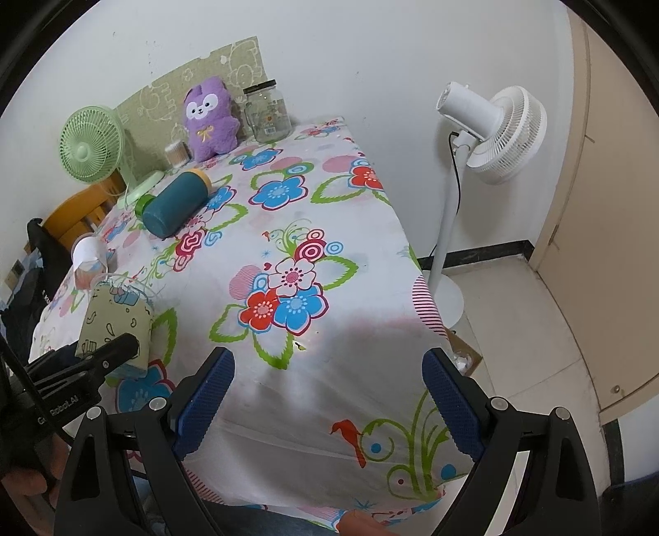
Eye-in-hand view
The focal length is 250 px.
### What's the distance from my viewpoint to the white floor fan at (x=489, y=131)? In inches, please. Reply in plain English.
That's 16.7 inches.

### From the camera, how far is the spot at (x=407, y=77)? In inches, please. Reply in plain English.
It's 19.4 inches away.

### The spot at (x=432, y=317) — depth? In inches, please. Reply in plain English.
Somewhere near 6.4 inches.

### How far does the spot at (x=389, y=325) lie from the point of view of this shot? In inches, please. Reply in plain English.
Approximately 6.5 inches.

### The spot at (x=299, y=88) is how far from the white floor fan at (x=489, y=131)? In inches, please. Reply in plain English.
Around 19.0 inches, point to point.

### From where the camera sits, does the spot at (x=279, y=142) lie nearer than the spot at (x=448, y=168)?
yes

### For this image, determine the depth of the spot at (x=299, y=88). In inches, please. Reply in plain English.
Close to 20.2 inches.

